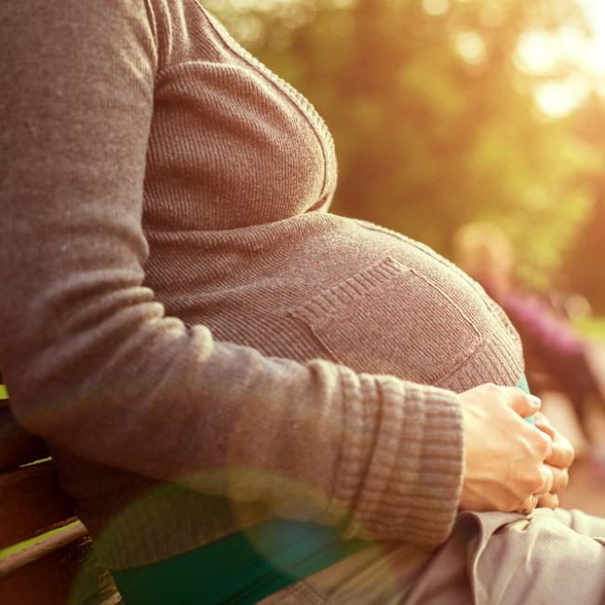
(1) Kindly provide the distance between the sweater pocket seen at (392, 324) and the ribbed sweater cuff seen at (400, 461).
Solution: 124 mm
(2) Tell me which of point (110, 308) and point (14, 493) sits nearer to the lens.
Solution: point (110, 308)
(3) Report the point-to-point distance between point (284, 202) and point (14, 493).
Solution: 292 mm
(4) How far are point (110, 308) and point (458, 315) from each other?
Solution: 286 mm
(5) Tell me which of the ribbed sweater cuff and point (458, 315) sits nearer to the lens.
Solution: the ribbed sweater cuff
